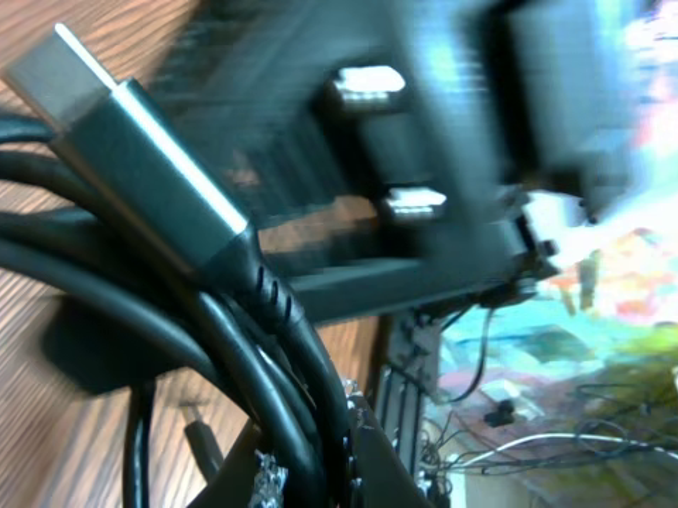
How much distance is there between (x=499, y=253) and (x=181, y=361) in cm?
5.7

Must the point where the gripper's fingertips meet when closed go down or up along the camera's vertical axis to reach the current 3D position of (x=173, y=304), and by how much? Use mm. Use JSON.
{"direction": "up", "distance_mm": 26}

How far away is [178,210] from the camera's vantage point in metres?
0.06

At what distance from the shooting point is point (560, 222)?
0.37 m

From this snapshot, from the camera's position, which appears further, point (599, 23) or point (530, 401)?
point (530, 401)

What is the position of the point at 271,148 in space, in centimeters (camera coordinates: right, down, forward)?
(-1.1, -1.7, 7.5)

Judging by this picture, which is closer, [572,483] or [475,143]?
[475,143]

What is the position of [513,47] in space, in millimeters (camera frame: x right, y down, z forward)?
(28, -33, 73)

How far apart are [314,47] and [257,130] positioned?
0.58 inches

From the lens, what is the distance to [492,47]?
73 mm

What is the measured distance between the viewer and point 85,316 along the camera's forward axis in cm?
7.0

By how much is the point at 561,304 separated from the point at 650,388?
40.3cm

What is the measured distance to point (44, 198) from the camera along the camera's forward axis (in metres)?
0.29

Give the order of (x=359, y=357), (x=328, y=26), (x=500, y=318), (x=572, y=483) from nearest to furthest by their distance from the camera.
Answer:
(x=328, y=26) → (x=359, y=357) → (x=500, y=318) → (x=572, y=483)

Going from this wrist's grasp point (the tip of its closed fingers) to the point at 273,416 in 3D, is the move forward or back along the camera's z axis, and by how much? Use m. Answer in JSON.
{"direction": "back", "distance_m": 0.026}

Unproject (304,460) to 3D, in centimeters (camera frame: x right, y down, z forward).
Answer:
(-0.5, 3.2, 7.0)

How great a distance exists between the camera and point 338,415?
78 mm

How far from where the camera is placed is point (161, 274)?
0.216 feet

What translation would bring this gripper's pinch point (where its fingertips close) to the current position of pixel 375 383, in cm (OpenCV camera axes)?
(3.6, 8.1, 31.5)

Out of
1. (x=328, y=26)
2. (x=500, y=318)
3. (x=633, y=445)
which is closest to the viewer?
(x=328, y=26)

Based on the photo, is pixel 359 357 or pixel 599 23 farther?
pixel 359 357

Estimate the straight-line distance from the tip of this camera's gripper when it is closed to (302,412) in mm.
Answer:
22

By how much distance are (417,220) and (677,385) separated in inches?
57.33

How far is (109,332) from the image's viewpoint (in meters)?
0.07

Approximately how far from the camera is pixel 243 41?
64 millimetres

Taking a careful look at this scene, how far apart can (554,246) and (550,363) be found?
1.19 m

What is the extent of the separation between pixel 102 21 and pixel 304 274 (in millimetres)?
418
